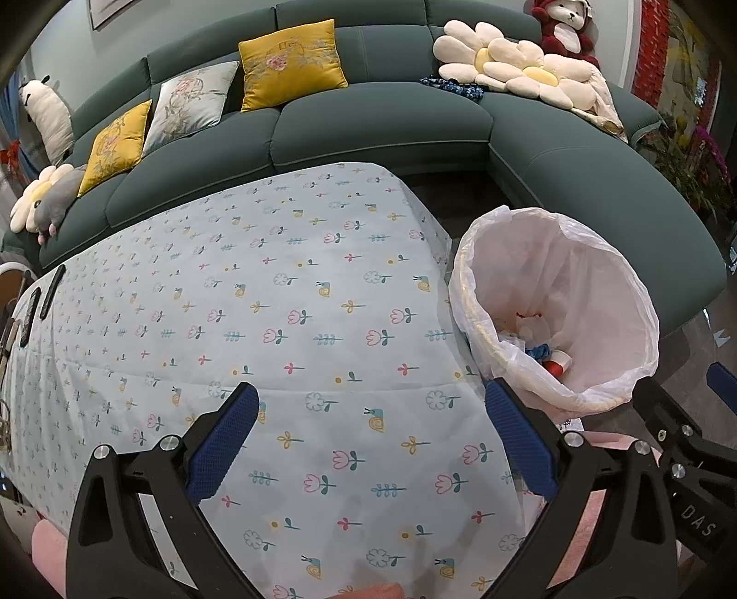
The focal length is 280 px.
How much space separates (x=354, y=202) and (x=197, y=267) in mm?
228

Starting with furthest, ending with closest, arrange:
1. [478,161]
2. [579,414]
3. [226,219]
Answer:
[478,161]
[226,219]
[579,414]

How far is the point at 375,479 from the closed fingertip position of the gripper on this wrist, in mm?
110

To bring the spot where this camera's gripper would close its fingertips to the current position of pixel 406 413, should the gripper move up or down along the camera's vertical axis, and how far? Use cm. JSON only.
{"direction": "down", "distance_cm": 5.4}

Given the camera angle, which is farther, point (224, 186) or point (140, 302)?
point (224, 186)

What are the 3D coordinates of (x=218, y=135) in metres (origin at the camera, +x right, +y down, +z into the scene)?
(-0.513, -0.555, 0.743)

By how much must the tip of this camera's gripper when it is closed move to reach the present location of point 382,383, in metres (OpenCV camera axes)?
(0.010, 0.034, 0.094)

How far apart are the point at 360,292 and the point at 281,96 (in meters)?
1.025

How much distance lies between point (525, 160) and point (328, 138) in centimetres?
54.7

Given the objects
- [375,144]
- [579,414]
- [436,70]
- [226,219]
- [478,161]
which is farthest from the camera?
[436,70]

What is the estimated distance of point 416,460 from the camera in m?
0.186

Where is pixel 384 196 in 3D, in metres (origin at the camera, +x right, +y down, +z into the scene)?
(0.020, -0.139, 0.368)

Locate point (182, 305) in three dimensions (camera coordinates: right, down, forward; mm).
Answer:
(-225, 7, 287)

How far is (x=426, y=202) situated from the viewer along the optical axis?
105.1 cm

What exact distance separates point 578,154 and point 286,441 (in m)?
0.868

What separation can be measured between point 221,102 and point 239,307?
1.047m

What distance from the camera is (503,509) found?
0.152m

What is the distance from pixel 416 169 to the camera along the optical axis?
0.836 m

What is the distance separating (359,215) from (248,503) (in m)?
0.332

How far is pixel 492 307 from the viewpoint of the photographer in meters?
0.416

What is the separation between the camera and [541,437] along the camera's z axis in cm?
6.8

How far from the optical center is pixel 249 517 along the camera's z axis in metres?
0.160

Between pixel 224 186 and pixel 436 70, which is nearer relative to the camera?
pixel 224 186

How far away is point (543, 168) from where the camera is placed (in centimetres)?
54.9

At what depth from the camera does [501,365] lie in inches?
7.66

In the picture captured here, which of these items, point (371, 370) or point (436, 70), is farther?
point (436, 70)

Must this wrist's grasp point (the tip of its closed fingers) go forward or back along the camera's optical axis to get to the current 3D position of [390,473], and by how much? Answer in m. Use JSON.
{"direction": "forward", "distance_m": 0.051}
